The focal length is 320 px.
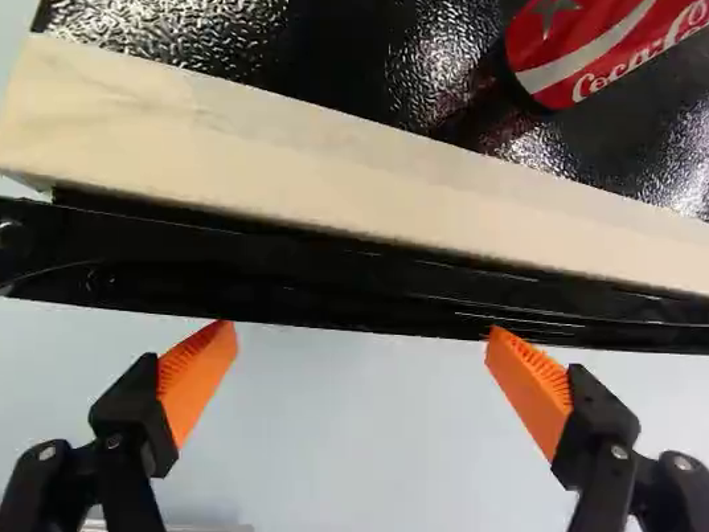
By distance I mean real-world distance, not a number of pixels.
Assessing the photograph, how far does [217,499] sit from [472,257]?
98.1cm

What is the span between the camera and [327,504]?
89.6 centimetres

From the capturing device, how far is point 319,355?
3.051ft

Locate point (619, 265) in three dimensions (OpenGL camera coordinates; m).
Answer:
(0.161, 0.000, -0.185)

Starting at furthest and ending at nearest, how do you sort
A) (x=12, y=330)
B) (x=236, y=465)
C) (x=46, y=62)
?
(x=236, y=465) → (x=12, y=330) → (x=46, y=62)

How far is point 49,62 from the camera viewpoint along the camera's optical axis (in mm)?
126

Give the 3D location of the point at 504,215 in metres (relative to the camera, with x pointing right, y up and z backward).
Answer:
(0.081, 0.027, -0.168)

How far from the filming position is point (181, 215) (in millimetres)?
148

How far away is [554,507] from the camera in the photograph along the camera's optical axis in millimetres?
1109

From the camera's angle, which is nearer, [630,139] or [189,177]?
[189,177]

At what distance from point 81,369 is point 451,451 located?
3.430 ft

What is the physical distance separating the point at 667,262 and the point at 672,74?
0.515 ft

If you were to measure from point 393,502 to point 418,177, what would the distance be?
1.101 meters

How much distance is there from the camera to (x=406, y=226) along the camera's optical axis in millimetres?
152

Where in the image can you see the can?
[636, 16]

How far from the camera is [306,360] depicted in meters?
0.917

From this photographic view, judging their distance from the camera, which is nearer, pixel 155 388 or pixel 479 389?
pixel 155 388

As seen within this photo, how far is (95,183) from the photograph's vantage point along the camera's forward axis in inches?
5.15
